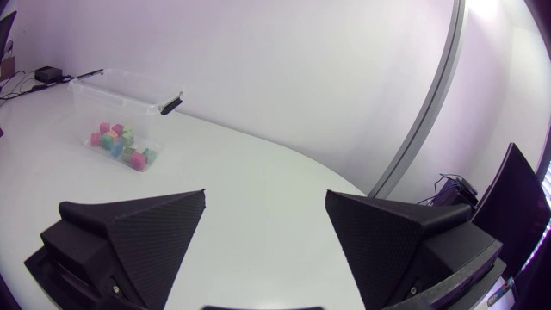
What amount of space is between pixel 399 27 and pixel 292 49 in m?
0.490

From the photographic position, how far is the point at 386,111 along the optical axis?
2.462 ft

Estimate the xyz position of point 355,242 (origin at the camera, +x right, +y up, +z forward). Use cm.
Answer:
(3.7, -4.2, 7.0)

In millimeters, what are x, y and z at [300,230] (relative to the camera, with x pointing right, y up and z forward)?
(75, -199, 422)

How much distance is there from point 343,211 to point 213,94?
71.3 cm

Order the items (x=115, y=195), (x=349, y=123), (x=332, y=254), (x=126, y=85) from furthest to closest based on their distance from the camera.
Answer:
(x=349, y=123) → (x=126, y=85) → (x=332, y=254) → (x=115, y=195)

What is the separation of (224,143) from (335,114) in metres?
0.451

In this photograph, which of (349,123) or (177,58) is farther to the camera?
(349,123)

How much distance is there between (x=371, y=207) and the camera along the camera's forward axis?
62mm

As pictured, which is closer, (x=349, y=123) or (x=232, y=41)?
(x=232, y=41)

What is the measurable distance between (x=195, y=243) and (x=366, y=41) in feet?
2.731

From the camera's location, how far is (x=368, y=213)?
6.4cm

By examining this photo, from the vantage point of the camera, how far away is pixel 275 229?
0.402 m

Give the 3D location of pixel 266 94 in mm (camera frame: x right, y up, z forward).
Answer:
(-5, 191, 719)

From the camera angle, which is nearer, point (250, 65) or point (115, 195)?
point (115, 195)

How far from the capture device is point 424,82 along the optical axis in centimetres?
67.4

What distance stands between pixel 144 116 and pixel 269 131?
53.4 centimetres

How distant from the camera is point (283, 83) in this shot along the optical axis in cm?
69.9

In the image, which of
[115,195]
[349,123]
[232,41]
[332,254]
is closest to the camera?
[115,195]

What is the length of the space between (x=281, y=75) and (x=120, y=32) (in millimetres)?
727

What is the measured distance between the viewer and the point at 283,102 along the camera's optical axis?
28.98 inches

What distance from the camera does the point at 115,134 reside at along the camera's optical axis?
338 millimetres

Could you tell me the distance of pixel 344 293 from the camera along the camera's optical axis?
289 mm
